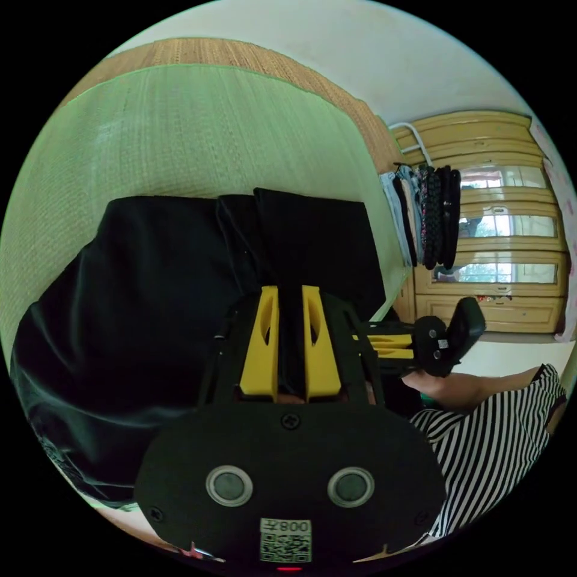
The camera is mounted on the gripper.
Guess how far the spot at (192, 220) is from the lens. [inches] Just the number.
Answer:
6.1
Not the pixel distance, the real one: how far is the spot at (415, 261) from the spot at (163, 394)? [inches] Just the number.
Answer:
38.4
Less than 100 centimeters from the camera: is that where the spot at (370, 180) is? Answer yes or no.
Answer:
yes
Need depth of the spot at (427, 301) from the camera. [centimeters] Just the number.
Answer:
166.5
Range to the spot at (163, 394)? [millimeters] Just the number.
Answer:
138
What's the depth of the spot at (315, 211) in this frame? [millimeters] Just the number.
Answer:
284
